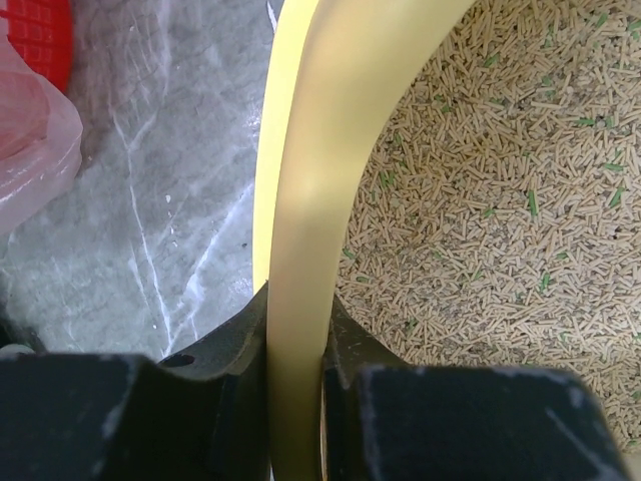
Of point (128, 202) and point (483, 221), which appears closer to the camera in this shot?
point (483, 221)

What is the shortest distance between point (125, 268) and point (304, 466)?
210mm

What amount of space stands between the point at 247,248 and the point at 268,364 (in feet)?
0.52

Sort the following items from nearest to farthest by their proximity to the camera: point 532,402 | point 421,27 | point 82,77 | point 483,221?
point 532,402, point 421,27, point 483,221, point 82,77

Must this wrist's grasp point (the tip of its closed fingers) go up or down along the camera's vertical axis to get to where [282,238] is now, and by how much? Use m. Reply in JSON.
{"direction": "up", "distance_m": 0.019}

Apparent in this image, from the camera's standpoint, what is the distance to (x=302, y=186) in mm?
77

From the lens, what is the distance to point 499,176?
0.629ft

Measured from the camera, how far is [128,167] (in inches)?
9.33

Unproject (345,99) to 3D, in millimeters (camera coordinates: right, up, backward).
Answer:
(5, 25, -68)

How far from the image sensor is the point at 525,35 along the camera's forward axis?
0.17 m

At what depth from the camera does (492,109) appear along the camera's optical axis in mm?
182

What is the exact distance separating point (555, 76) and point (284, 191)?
16.1 centimetres

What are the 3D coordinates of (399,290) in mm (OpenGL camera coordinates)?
(44, -26, -216)

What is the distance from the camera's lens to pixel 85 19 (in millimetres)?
212

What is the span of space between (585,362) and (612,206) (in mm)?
89

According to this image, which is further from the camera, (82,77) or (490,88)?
(82,77)

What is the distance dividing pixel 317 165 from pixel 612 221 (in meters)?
0.19

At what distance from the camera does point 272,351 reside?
0.09 meters

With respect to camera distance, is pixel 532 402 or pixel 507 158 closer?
pixel 532 402

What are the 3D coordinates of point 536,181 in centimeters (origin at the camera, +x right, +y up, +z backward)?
(10.6, 3.0, -19.1)

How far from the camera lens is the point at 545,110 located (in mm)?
180

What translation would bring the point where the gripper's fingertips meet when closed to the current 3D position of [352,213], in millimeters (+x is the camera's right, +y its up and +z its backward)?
(23, 33, -52)

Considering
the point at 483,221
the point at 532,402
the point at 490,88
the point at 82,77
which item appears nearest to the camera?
the point at 532,402

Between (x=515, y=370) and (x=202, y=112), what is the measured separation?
22.1 cm

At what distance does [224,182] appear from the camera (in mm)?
232

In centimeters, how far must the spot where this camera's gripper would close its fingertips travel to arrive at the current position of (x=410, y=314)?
9.4

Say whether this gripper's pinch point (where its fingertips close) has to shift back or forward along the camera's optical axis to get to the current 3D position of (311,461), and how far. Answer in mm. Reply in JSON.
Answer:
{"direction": "back", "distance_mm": 51}
